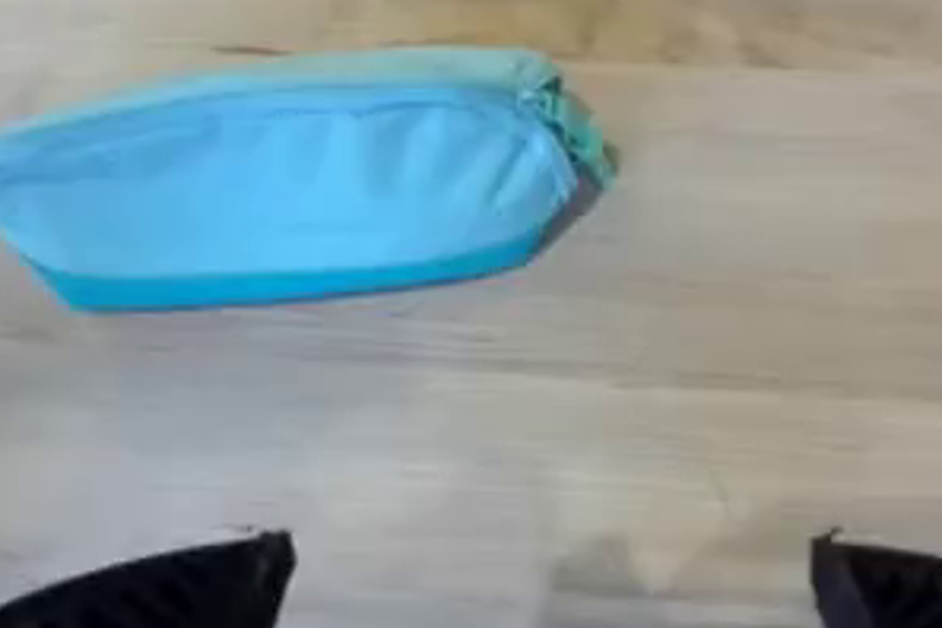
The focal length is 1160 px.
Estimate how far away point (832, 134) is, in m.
0.481
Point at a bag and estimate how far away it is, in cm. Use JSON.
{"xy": [290, 172], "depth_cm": 43.6}
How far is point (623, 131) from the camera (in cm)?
49.1
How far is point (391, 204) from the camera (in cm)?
44.8
